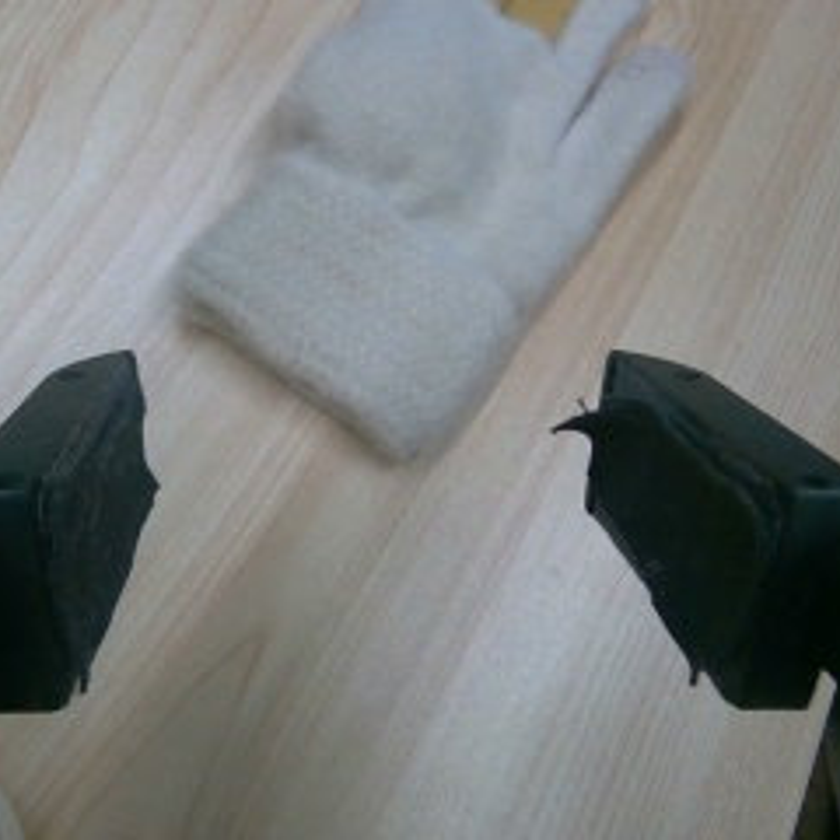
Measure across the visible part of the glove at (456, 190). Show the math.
Real span ~ 8.7 cm
Edge pixels: (296, 81), (568, 266)
Span in the image = sqrt((568 - 296)**2 + (266 - 81)**2) = 329 px
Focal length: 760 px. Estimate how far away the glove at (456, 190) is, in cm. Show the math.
Depth = focal length * real span / span in the image = 760 * 8.7 / 329 = 20.1 cm
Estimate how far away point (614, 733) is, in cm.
17.3
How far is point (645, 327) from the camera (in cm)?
21.2
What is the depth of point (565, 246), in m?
0.208
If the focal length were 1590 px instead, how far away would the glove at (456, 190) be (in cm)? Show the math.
Depth = focal length * real span / span in the image = 1590 * 8.7 / 329 = 42.0 cm
